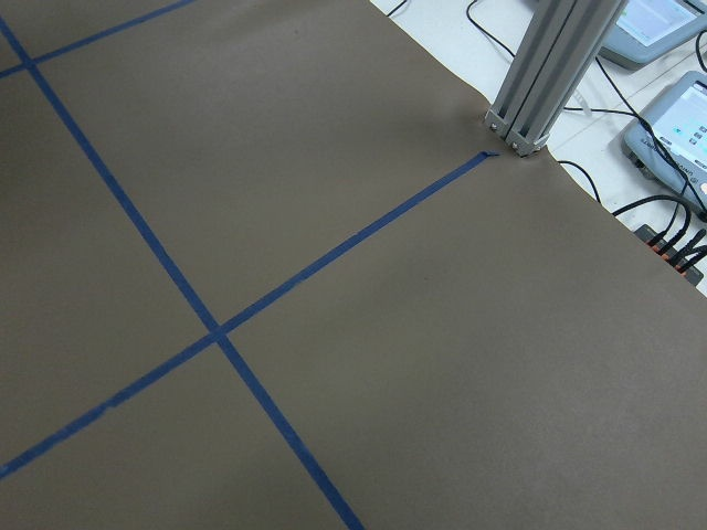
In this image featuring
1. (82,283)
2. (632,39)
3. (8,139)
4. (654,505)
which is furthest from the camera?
(632,39)

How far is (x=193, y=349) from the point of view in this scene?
441 mm

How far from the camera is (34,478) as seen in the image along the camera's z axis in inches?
15.16

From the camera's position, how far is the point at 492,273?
0.50m

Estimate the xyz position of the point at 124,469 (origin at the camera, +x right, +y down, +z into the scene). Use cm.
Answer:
(-17.8, 15.9, 39.3)

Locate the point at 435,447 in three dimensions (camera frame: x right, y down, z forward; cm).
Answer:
(6.7, 15.2, 42.0)

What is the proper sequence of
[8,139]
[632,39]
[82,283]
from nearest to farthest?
1. [82,283]
2. [8,139]
3. [632,39]

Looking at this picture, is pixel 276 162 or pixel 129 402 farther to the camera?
pixel 276 162

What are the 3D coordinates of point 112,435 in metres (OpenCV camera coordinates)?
(-0.192, 0.136, 0.403)

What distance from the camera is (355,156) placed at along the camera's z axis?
1.813 ft

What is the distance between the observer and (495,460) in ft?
1.38

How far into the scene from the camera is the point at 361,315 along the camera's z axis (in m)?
0.47

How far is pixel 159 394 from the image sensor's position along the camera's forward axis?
42.1cm

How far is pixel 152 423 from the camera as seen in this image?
0.41m

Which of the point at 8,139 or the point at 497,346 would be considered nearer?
the point at 497,346

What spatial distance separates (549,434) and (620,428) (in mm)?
64

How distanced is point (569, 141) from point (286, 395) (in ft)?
1.81

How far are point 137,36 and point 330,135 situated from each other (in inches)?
10.65

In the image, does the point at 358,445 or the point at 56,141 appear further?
the point at 56,141

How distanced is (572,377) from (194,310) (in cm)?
34.3

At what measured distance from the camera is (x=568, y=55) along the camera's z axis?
1.507ft

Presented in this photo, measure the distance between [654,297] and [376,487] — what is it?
1.073 feet

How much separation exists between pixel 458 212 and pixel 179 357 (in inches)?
11.99
